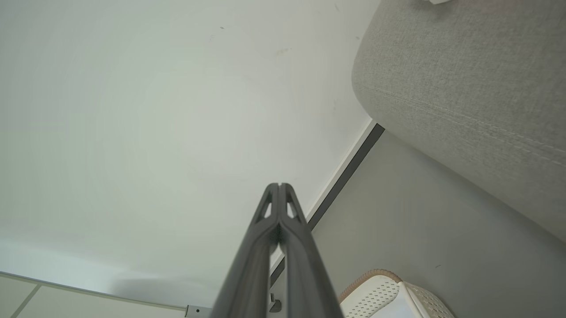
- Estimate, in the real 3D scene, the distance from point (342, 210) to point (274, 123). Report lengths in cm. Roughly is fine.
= 41
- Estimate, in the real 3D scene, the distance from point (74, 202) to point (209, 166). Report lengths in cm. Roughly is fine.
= 50
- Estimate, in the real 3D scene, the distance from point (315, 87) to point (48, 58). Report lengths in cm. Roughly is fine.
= 72
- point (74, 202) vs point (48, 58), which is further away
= point (74, 202)
